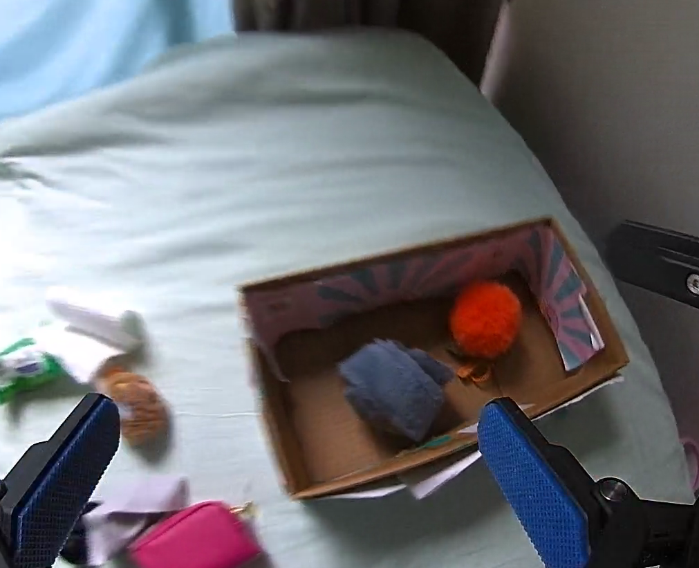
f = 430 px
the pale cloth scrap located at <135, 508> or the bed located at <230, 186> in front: The pale cloth scrap
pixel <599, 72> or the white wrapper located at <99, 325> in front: The white wrapper located at <99, 325>
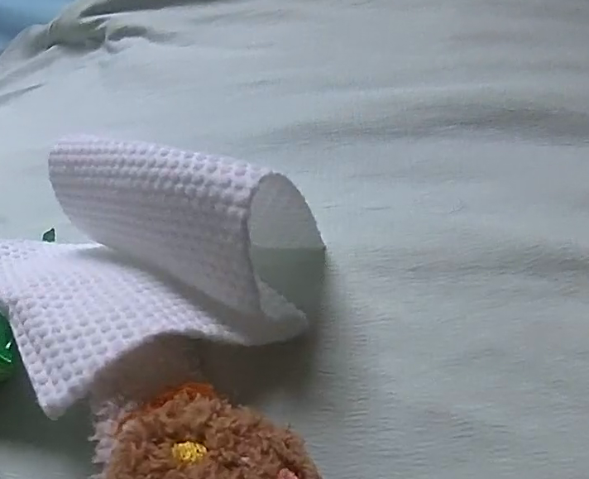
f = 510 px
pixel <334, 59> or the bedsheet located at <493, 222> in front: The bedsheet located at <493, 222>
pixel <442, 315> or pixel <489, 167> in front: Pixel <442, 315>
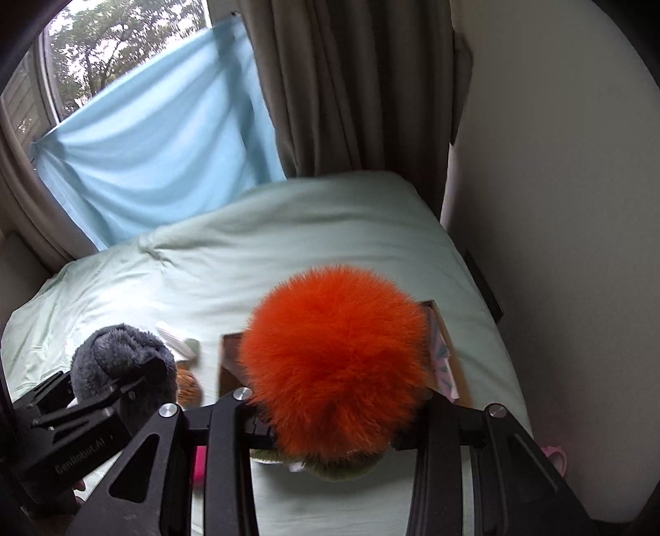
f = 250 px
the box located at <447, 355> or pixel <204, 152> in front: The box located at <447, 355>
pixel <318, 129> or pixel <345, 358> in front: Pixel <345, 358>
